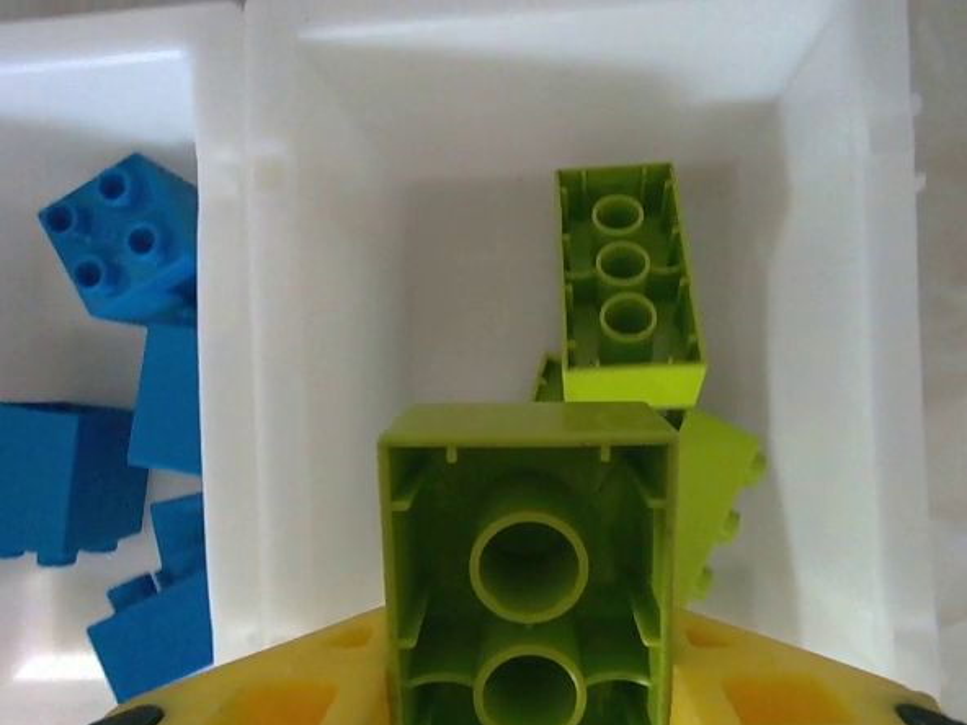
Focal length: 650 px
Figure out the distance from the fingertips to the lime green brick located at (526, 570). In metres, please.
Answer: 0.017 metres.
